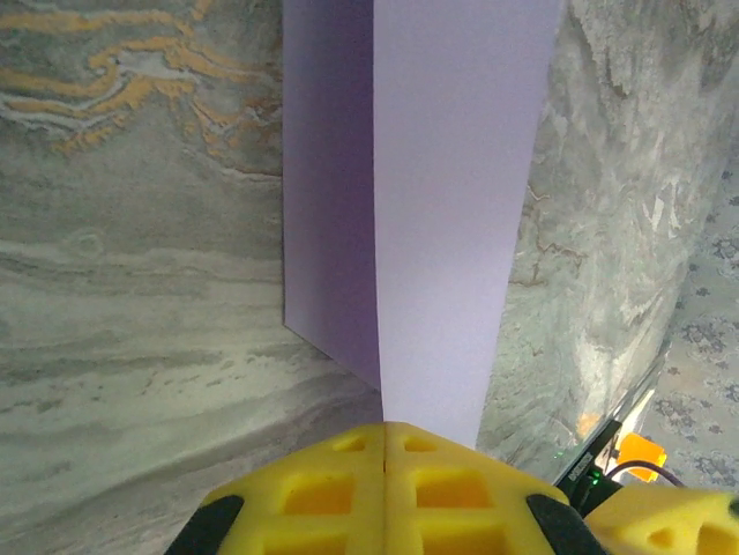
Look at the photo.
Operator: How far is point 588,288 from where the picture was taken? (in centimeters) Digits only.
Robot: 25.3
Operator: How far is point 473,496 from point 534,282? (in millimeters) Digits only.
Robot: 138
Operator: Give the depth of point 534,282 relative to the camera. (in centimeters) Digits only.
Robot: 19.3
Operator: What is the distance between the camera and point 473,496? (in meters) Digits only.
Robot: 0.070
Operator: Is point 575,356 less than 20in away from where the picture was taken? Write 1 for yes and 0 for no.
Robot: 1
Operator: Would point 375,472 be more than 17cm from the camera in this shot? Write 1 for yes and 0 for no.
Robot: 0
